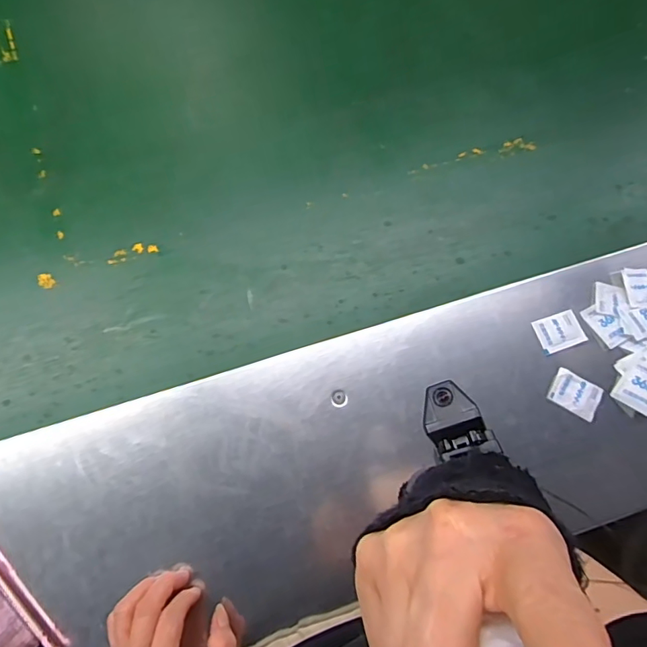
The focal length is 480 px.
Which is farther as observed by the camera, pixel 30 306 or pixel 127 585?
pixel 30 306

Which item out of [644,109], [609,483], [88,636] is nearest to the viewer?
[88,636]

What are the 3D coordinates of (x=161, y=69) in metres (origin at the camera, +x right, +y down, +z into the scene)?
(-0.204, -0.318, 0.605)

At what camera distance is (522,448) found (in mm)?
454

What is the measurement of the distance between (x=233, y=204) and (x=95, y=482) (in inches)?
12.69

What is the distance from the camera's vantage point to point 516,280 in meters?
0.529

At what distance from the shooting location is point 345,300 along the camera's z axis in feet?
1.705

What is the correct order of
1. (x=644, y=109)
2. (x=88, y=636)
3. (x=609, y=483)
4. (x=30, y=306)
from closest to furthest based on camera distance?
1. (x=88, y=636)
2. (x=609, y=483)
3. (x=30, y=306)
4. (x=644, y=109)

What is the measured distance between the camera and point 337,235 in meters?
0.542

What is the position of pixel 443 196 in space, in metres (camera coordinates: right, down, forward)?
(0.139, -0.146, 0.557)

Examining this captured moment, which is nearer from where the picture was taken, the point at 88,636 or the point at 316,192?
the point at 88,636

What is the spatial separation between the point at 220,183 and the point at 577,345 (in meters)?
0.425

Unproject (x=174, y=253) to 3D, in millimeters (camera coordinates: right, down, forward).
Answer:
(-164, -77, 532)

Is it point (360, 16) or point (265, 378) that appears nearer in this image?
point (265, 378)

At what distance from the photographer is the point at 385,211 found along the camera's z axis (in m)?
0.549

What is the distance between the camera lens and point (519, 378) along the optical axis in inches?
18.44

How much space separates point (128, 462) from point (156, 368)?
0.313 ft

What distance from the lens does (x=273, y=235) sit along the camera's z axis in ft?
1.767

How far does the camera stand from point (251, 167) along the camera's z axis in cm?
57.0

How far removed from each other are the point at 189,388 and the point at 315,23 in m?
0.490

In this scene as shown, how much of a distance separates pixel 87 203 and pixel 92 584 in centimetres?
39.0

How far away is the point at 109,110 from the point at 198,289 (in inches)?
10.22

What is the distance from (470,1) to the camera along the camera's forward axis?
62.8 cm
